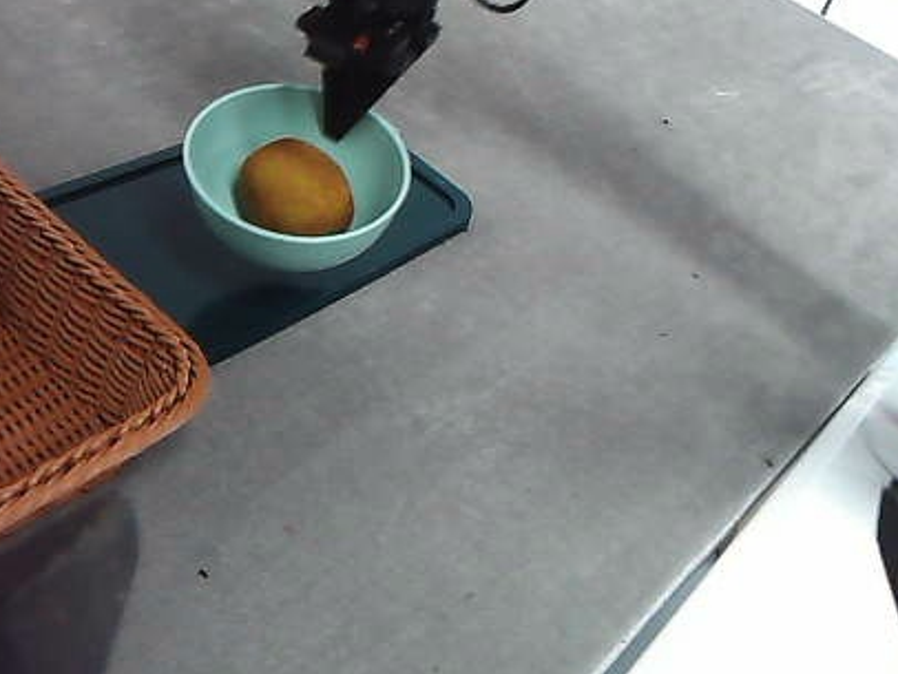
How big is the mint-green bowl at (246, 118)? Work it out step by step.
True size ~ 12.4 cm
Edges: (189, 177), (410, 177)
Apparent size = 410 - 189 = 221 px
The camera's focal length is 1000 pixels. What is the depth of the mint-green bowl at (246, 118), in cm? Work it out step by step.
Distance = focal length * true size / apparent size = 1000 * 12.4 / 221 = 56.1 cm
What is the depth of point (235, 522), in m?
0.476
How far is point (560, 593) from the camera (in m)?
0.490
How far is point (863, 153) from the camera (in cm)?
90.2
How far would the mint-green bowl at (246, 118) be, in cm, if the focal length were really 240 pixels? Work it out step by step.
Distance = focal length * true size / apparent size = 240 * 12.4 / 221 = 13.5 cm
